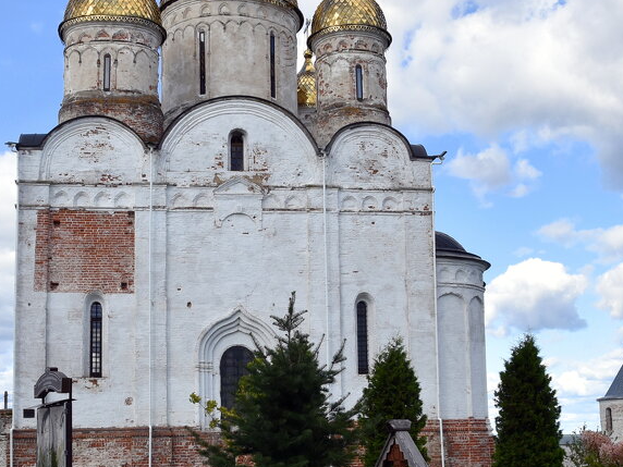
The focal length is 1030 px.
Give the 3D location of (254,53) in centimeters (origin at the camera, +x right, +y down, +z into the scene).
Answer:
(-156, -490, 2794)

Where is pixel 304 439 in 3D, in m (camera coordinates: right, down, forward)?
(-0.09, 2.41, 12.13)

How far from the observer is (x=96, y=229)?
24.1 m

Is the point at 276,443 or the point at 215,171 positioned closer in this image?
the point at 276,443

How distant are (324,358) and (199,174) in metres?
5.34

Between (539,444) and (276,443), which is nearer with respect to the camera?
(276,443)

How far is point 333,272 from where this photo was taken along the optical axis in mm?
24754

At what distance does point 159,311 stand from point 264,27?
8.93 m

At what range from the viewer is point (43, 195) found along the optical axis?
2395cm

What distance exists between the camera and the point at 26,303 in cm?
2336

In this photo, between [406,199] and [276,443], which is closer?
[276,443]

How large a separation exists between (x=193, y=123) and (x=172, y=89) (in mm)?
3879

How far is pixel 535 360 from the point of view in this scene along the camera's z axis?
774 inches

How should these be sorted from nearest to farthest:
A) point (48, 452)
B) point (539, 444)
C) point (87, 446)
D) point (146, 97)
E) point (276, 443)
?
point (48, 452), point (276, 443), point (539, 444), point (87, 446), point (146, 97)

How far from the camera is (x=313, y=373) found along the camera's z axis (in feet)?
40.6

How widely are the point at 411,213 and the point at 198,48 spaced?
25.3ft

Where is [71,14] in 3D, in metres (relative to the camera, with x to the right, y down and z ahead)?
(-6.59, -6.01, 27.98)

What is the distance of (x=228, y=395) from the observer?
24.1 metres

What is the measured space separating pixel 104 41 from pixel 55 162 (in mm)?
4828

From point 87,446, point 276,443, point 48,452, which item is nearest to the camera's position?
point 48,452

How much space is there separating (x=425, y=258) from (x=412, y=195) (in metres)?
1.61

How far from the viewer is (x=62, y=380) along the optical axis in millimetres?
10263

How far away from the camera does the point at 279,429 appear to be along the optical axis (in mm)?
12314
